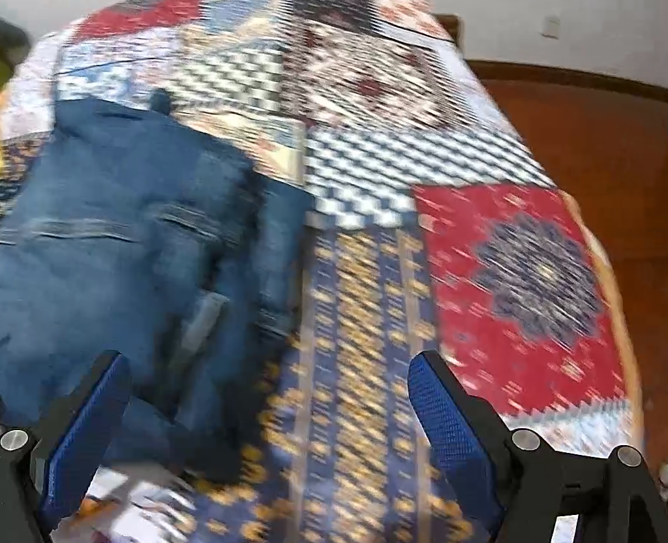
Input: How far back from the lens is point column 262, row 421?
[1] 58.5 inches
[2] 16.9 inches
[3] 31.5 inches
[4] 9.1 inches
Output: 4
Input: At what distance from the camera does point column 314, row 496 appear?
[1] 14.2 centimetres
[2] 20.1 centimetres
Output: 2
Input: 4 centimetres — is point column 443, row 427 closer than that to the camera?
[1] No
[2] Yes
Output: 1
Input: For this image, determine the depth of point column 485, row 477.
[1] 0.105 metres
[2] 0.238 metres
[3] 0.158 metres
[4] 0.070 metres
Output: 4
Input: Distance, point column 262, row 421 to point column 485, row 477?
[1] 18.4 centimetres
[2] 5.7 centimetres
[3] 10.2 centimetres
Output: 1
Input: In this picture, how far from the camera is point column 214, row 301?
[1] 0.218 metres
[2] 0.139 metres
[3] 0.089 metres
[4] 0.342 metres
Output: 1
